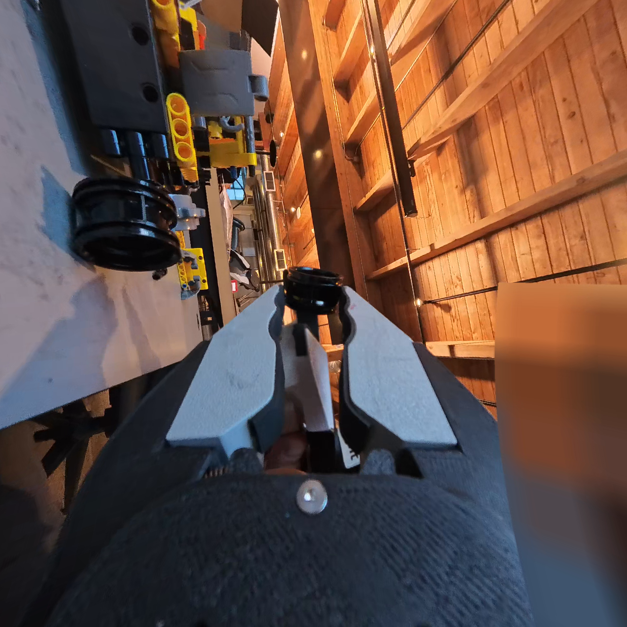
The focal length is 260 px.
### Depth of the spot at pixel (605, 47) from the viewer in m?
Around 1.85 m.

### Distance of the spot at pixel (207, 296) relative to the spot at pixel (566, 143) in m?
Around 3.01 m.

### Say whether the spot at pixel (566, 143) sits closer to the lens than the spot at pixel (207, 296) does. Answer yes or no.
No.

### The spot at pixel (339, 215) and the spot at pixel (574, 201): distance in m?
Around 3.18 m.

### Which one is more distant from the lens: the spot at pixel (319, 2) or the spot at pixel (474, 276)?
The spot at pixel (319, 2).

### How far does the camera sit from the spot at pixel (339, 215) in m?
Around 4.69 m.

### Depth estimate for the spot at pixel (574, 201), please. Measure in m.
Around 2.10 m.

